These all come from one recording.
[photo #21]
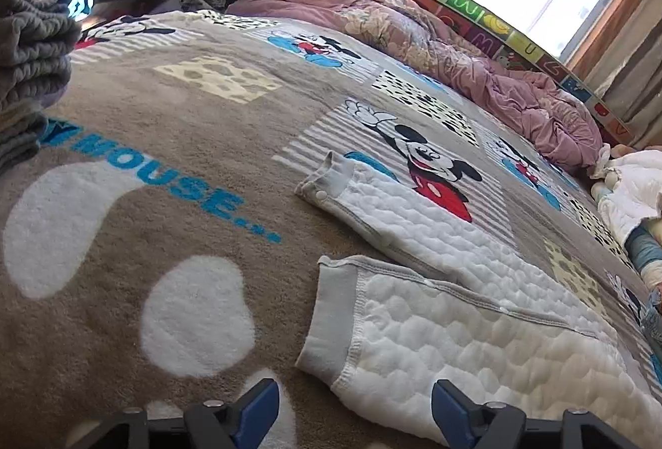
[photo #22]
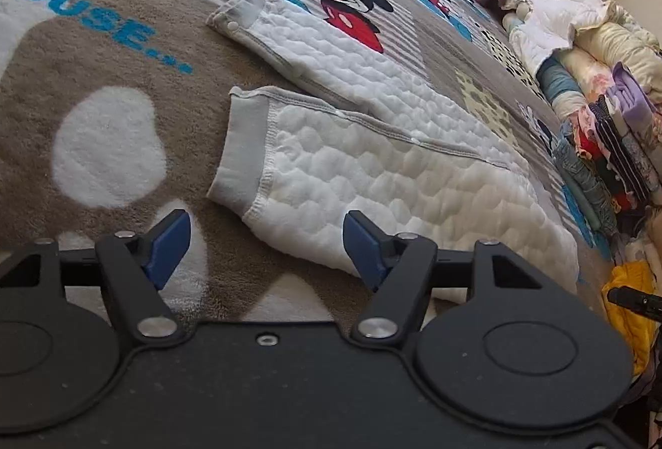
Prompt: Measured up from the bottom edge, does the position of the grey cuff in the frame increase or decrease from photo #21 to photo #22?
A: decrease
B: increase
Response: B

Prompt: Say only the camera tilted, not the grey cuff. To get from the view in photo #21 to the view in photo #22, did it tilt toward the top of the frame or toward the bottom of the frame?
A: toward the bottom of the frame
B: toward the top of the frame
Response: A

